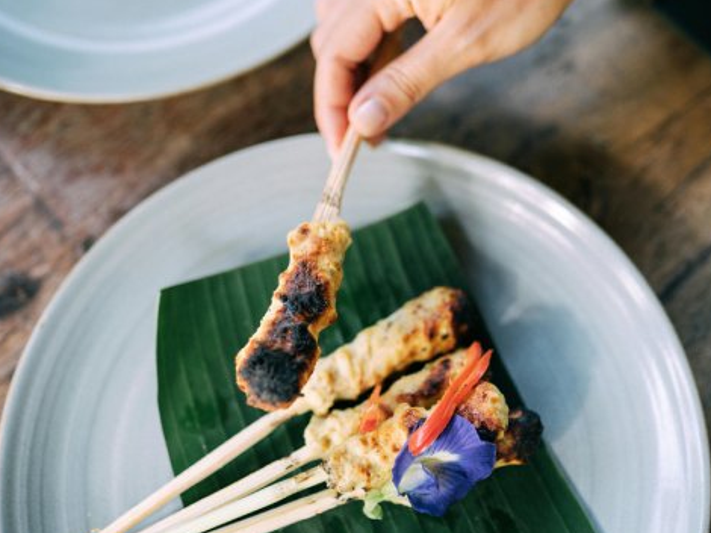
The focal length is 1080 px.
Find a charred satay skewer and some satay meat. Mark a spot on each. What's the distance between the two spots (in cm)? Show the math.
Charred satay skewer: at (339, 459), depth ≈ 37.8 cm
Satay meat: at (295, 317), depth ≈ 36.8 cm
Offset across the image ≈ 5.3 cm
Depth offset = 37.8 - 36.8 = 1.0 cm
Straight-line distance = sqrt(offset across the image^2 + depth offset^2) = sqrt(5.3^2 + 1.0^2) = 5.4 cm
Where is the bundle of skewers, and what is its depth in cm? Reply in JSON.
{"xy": [338, 442], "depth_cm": 38.9}
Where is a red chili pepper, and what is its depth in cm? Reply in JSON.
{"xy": [451, 400], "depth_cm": 37.5}
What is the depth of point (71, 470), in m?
0.409
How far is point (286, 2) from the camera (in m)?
0.480
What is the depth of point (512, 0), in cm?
43.3
